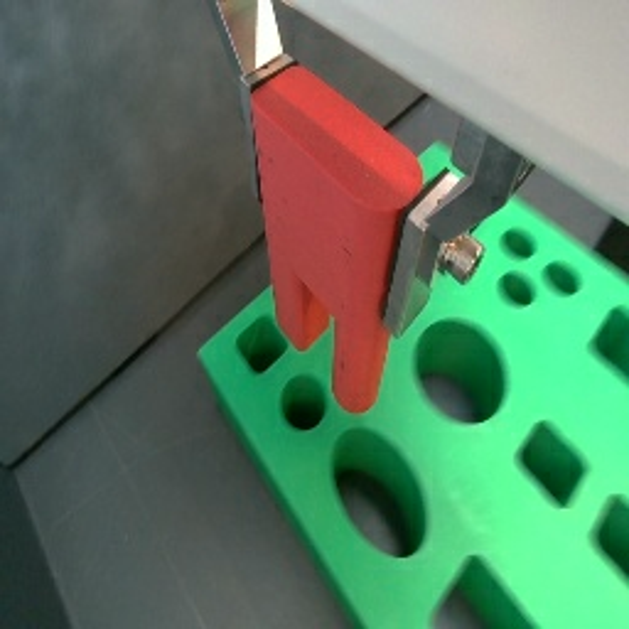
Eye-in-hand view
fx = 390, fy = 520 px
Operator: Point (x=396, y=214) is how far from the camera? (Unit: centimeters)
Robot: about 11.0 cm
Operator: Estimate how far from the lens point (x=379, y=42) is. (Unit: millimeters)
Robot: about 79 mm
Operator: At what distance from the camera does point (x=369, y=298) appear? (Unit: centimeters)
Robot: about 13.2 cm
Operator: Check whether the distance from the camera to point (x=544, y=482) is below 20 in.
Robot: yep
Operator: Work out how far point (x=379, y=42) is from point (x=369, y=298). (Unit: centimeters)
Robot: about 6.6 cm
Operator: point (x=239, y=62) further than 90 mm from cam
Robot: yep
